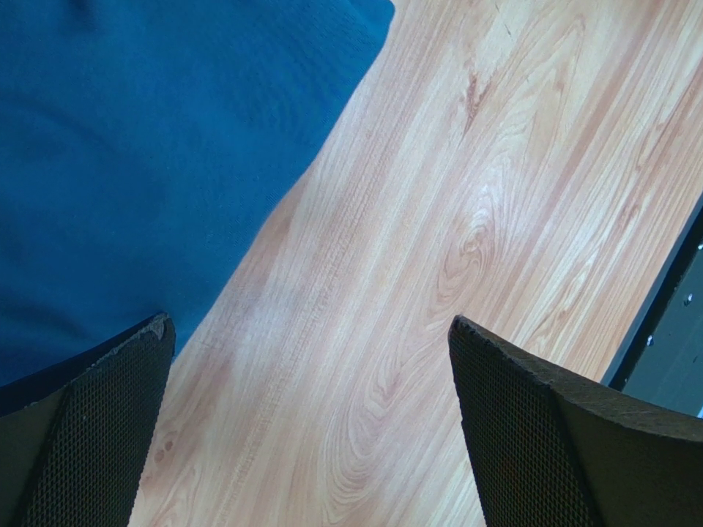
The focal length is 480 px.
1. I'd like the distance from the camera to the spot at pixel <59, 76>. (in cm) Leave out the unit.
12
2. Looking at this photo, is the spot at pixel <194, 113> or the spot at pixel <278, 316> farther from where the picture was taken?
spot at pixel <278, 316>
3. Of the spot at pixel <603, 393> and the spot at pixel <285, 353>, is the latter farther from the camera? Answer yes or no.
yes
4. Which of the spot at pixel <690, 358> and the spot at pixel <531, 476> is at the greater distance from the camera?
spot at pixel <690, 358>
